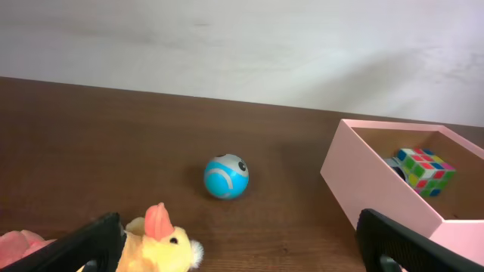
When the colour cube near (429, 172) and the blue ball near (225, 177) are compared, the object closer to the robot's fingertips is the blue ball.
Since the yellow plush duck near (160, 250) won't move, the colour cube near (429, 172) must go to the left in the image to meet it.
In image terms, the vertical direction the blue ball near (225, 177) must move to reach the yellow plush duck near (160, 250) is down.
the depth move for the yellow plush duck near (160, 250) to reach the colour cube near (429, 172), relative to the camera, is farther
